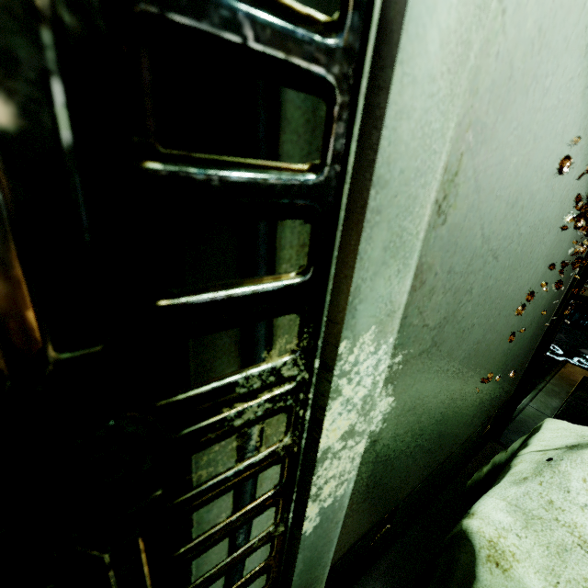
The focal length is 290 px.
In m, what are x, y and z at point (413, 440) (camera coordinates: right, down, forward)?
(0.40, 0.48, 0.97)

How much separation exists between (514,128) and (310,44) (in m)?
0.50

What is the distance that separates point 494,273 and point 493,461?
1076 millimetres

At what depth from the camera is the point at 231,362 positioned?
0.37 metres

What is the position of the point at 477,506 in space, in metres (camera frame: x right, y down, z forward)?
(0.51, 0.60, 0.82)

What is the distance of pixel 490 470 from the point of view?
137 centimetres

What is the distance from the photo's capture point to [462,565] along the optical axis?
30.5 inches

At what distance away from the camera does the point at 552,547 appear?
0.71m

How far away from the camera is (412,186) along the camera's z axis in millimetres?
397

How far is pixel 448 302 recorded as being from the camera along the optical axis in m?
0.70

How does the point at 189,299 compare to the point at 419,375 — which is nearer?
the point at 189,299

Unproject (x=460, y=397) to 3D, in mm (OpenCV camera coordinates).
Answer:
(631, 391, 1113)

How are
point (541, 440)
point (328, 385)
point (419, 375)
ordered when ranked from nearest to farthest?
point (328, 385) < point (419, 375) < point (541, 440)

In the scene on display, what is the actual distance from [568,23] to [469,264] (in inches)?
17.8

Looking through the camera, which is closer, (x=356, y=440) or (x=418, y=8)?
(x=418, y=8)

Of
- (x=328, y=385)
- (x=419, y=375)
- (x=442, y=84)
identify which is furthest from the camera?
(x=419, y=375)

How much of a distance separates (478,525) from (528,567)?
0.36ft

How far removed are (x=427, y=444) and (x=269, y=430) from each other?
884mm

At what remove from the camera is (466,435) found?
1482 millimetres

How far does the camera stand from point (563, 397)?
3.68m

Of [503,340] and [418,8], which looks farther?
[503,340]

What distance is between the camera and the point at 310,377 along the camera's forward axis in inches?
19.2

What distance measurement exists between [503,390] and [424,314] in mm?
1399
